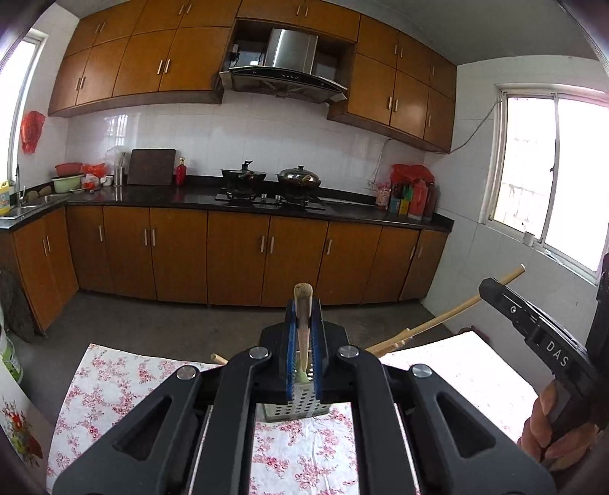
[INFO] point [110, 183] camera depth (feet): 4.6
[INFO] point [496, 275] depth value (feet): 4.3
[INFO] line length point [240, 218] to point [199, 252] (feet): 1.1
[INFO] point [110, 183] to point [465, 106] straight line (feet): 10.4
[INFO] point [465, 106] depth (feet): 4.8
[INFO] distance from camera to point [483, 196] (feet): 4.8
